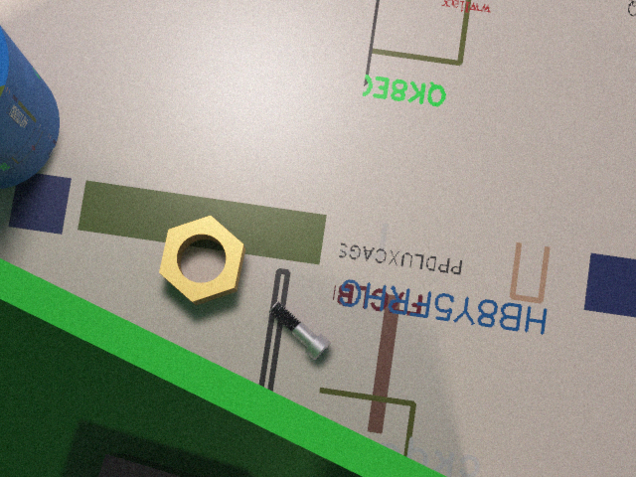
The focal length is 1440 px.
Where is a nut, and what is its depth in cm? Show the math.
Pixel: (191, 236)
Edges: (168, 229), (237, 290)
Apparent size = sqrt((237 - 168)**2 + (290 - 229)**2) = 92 px
True size ~ 4.6 cm
Distance = focal length * true size / apparent size = 1440 * 4.6 / 92 = 72.0 cm
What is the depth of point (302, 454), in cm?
72.3
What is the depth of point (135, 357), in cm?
51.3
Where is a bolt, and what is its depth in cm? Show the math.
Pixel: (301, 331)
Edges: (272, 307), (323, 351)
Apparent size = sqrt((323 - 272)**2 + (351 - 307)**2) = 67 px
True size ~ 3.4 cm
Distance = focal length * true size / apparent size = 1440 * 3.4 / 67 = 73.1 cm
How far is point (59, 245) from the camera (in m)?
0.741
